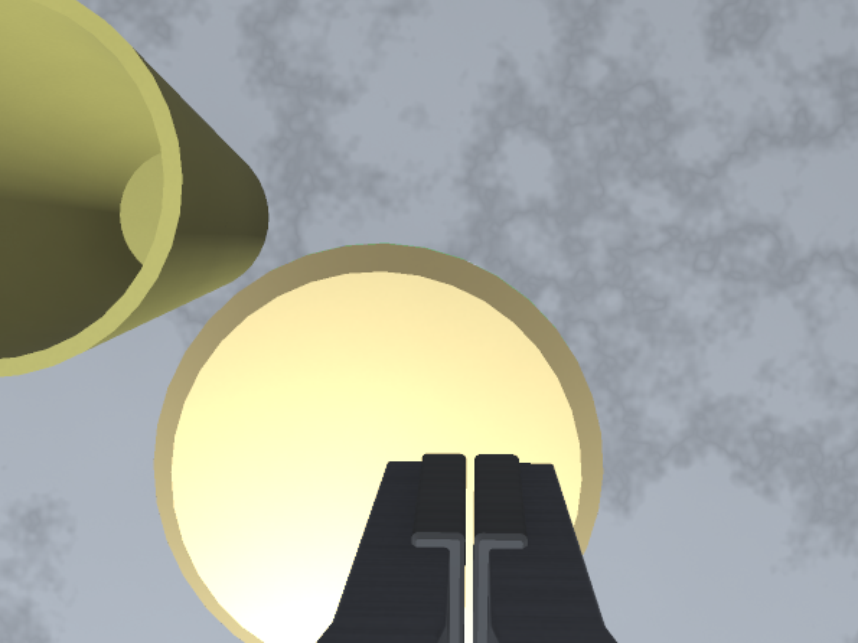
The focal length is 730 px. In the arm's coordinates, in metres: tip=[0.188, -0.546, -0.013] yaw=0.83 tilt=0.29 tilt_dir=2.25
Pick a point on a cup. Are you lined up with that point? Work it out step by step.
Cup: pixel (104, 186)
Going straight down, the gripper lands at: (467, 493)
Gap right in the image ≈ -0.099 m
Gap up in the image ≈ 0.053 m
Image right, in the arm's axes = (cos(yaw), sin(yaw)) = (cos(0.83), sin(0.83)) = (0.675, 0.738)
Image up, in the arm's axes = (-sin(yaw), cos(yaw)) = (-0.738, 0.675)
Move = gap right × image right + gap up × image up = -0.099 × (0.675, 0.738) + 0.053 × (-0.738, 0.675) = (-0.106, -0.037) m
New position = tip + move = (0.188, -0.546) + (-0.106, -0.037) = (0.082, -0.583) m
Length of the move = √((-0.106)² + (-0.037)²) = 0.112 m
Lined up (within 0.02 m)? 0.112 ≥ 0.02, so no
